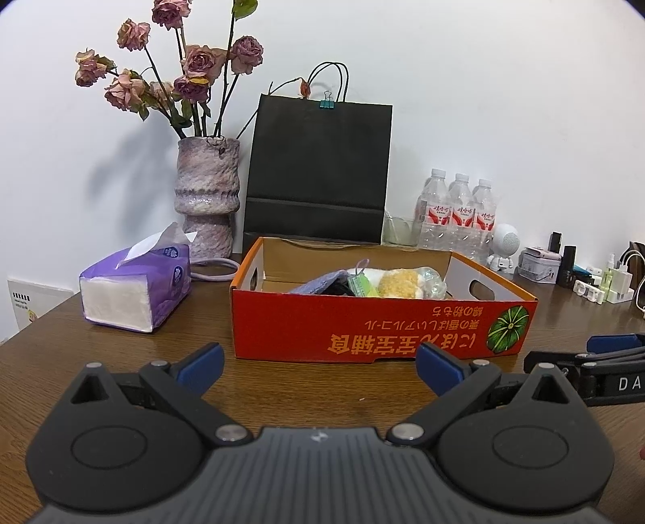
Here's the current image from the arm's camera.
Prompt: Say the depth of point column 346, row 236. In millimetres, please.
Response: 549 millimetres

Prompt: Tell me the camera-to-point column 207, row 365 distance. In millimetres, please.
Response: 117 millimetres

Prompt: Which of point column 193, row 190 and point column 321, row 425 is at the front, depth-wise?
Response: point column 321, row 425

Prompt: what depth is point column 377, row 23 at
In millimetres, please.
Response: 520 millimetres

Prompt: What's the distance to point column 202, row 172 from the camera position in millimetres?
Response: 495 millimetres

